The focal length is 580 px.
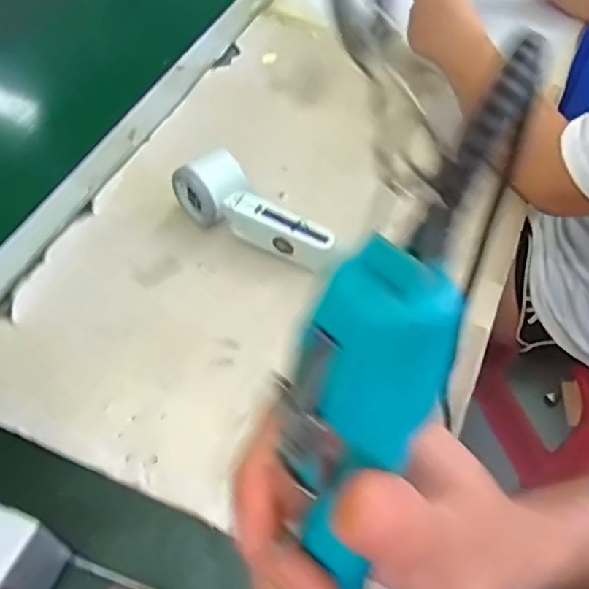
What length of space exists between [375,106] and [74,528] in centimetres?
57.6

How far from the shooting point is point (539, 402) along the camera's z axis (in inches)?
50.42

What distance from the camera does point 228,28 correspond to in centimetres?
77.4

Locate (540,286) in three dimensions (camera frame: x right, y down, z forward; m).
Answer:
(0.323, -0.010, 0.760)

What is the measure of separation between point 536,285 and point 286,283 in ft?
1.308

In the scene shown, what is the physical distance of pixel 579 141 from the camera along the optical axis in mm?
543

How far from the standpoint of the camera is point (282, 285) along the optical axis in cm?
53.5

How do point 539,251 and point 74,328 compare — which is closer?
point 74,328

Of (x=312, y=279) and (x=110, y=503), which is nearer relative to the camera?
(x=110, y=503)

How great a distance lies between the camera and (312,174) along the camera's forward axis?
0.715 meters

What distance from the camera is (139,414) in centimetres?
46.2

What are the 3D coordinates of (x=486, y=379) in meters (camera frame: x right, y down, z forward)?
(0.378, 0.168, 1.134)

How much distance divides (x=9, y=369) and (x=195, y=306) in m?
0.160

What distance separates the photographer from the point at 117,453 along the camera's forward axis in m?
0.441

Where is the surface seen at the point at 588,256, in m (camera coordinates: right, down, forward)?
(0.368, -0.047, 0.726)

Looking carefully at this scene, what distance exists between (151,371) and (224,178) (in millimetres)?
194

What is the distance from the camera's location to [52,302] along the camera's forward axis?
51.4cm

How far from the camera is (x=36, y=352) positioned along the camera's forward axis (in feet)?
1.599

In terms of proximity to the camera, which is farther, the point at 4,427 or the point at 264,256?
the point at 264,256

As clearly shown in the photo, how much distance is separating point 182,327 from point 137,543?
18.2 centimetres

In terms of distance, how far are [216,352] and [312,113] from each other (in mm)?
386

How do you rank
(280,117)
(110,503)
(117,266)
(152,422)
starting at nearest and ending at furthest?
(110,503)
(152,422)
(117,266)
(280,117)

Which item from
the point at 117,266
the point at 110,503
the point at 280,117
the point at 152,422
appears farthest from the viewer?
the point at 280,117
